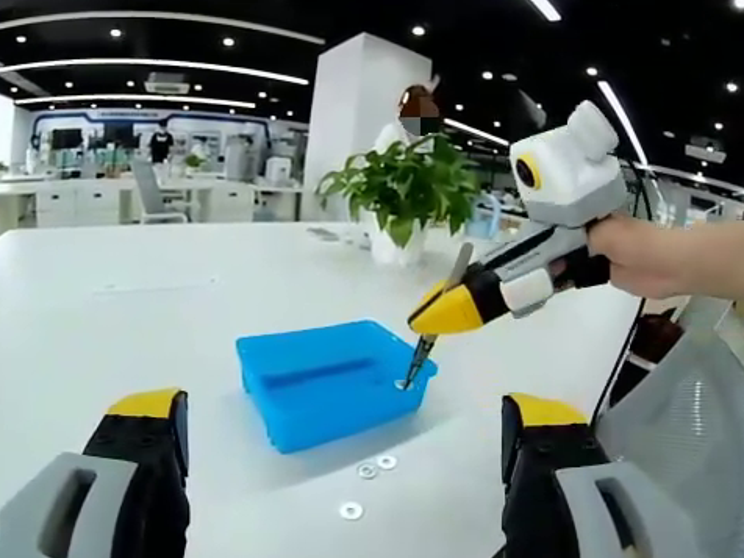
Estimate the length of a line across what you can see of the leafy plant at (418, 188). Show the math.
Actual size ≈ 32.5 cm
Edges: (349, 207), (473, 174)
Size in pixels = sqrt((473 - 349)^2 + (207 - 174)^2) = 128 px
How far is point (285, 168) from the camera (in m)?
3.58
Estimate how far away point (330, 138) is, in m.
3.42
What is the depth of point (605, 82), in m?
2.33
